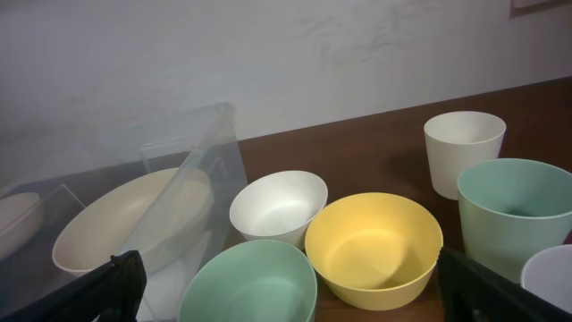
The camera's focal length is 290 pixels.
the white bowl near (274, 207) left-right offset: Left by 14 mm
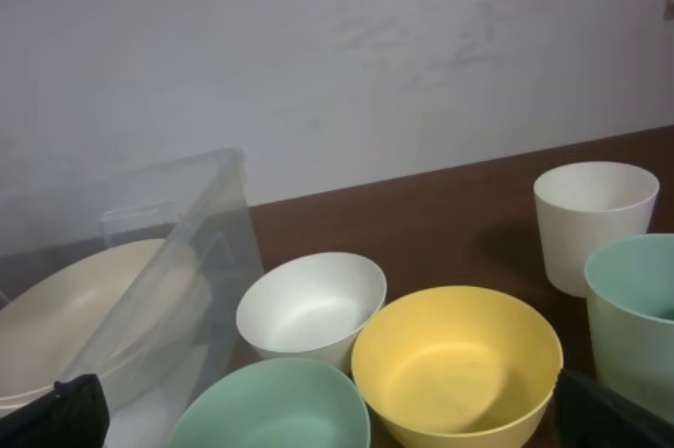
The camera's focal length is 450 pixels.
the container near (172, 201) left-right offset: Left by 147 mm
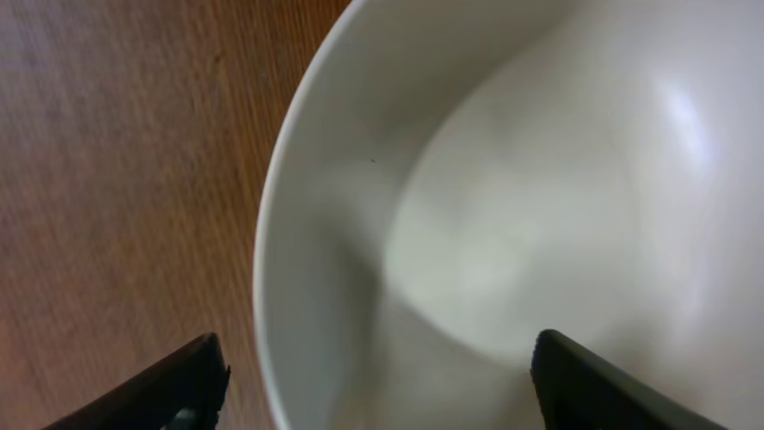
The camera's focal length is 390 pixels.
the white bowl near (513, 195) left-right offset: Right by 52 mm
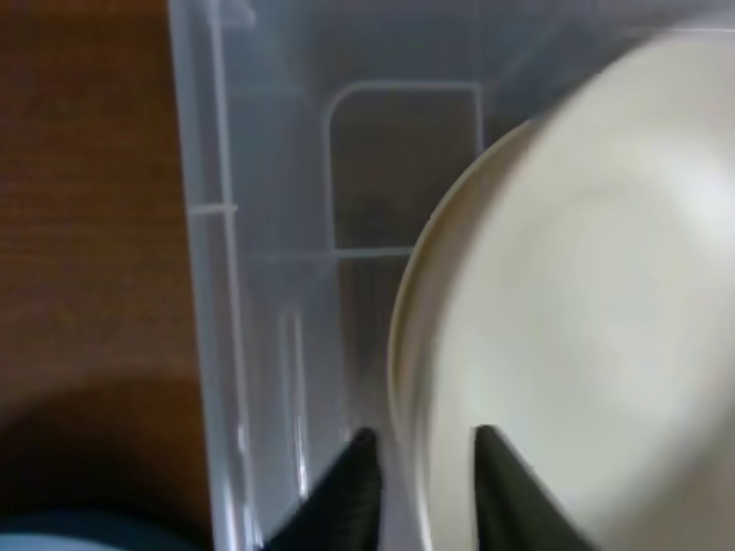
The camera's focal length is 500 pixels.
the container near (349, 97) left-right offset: Left by 37 mm
